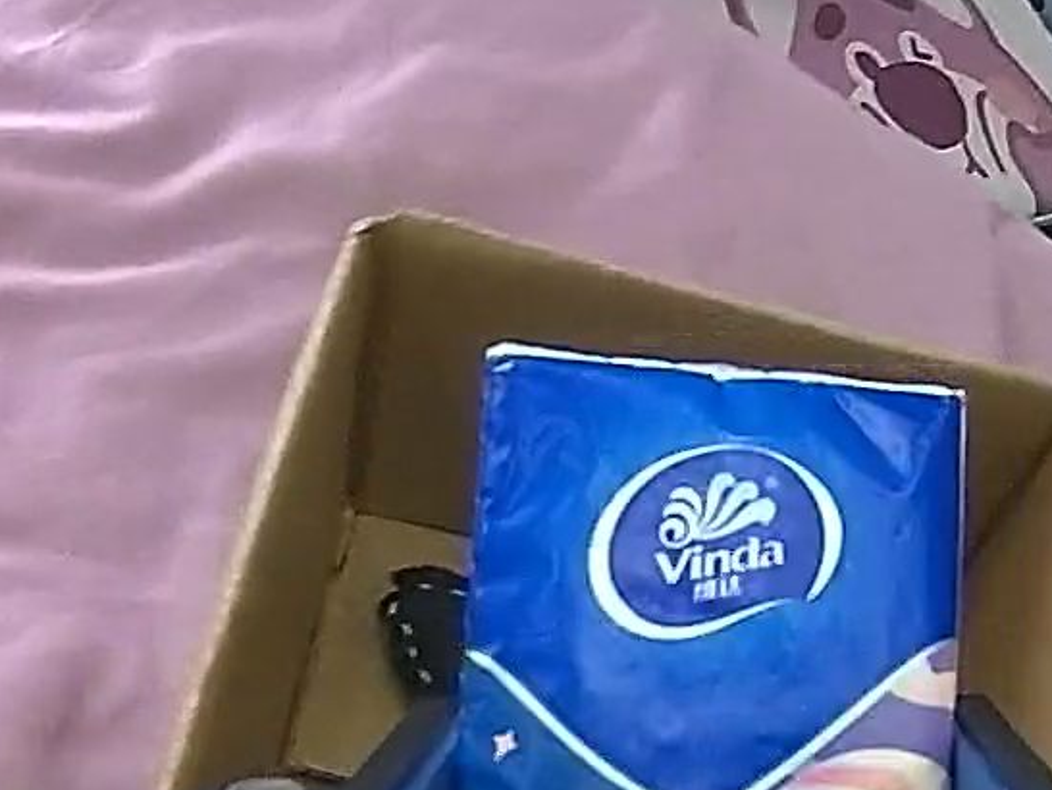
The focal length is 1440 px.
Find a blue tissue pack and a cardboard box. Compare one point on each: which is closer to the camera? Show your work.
Blue tissue pack: pixel (706, 713), depth: about 12.9 cm
Cardboard box: pixel (1049, 652), depth: about 26.4 cm
Comparison: 12.9 < 26.4
Answer: blue tissue pack
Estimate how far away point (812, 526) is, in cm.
13.5
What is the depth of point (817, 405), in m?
0.138
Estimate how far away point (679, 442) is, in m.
0.136
